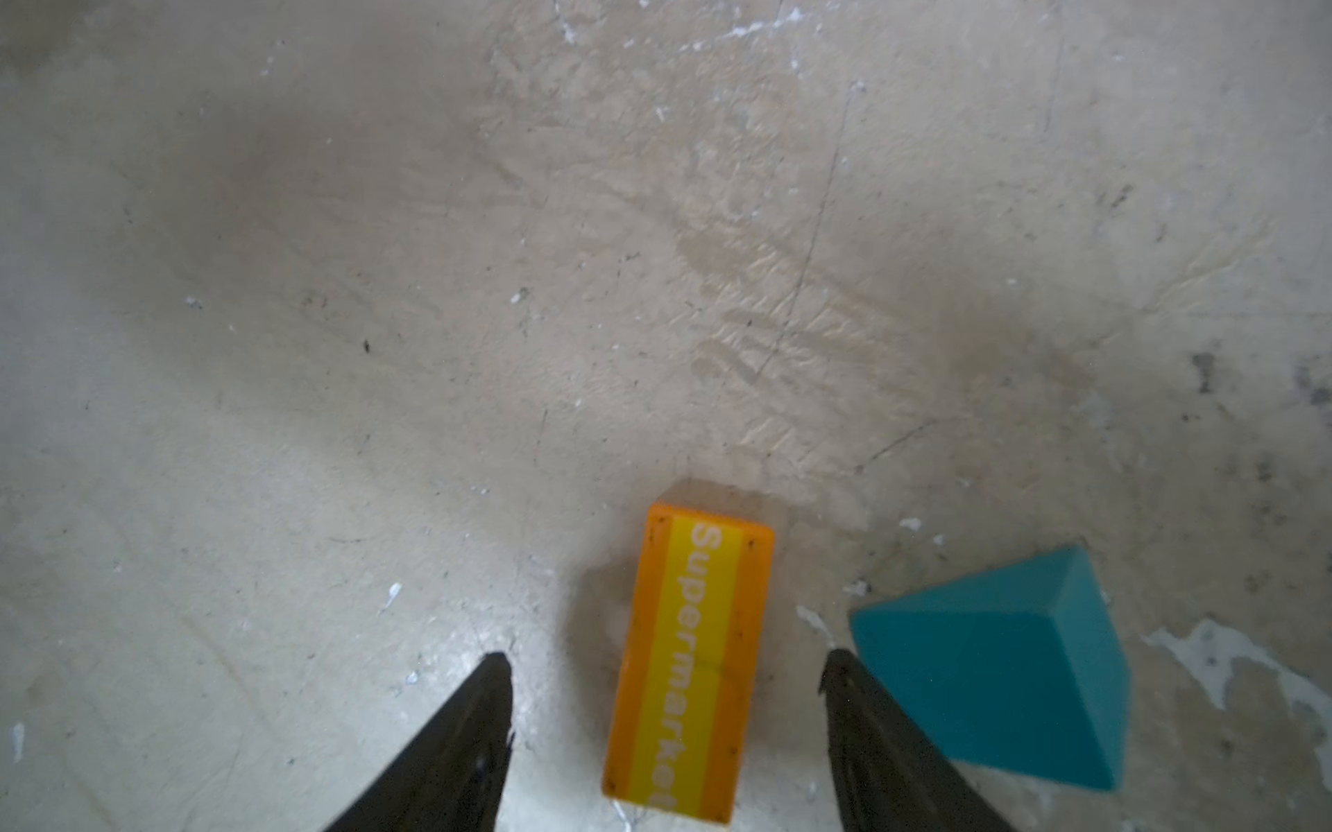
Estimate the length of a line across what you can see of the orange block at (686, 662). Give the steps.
Physical size ≈ 2.8 cm
Edge pixels: (623, 652), (754, 674)
Size in the image = sqrt((754 - 623)^2 + (674 - 652)^2) = 133 px
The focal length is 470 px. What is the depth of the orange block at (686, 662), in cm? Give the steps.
Distance from the camera = focal length * physical size / size in the image = 470 * 2.8 / 133 = 9.9 cm
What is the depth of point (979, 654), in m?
0.093
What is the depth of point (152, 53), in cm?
13.9
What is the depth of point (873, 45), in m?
0.129
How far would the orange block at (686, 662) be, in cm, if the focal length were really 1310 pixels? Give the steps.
Distance from the camera = focal length * physical size / size in the image = 1310 * 2.8 / 133 = 27.6 cm
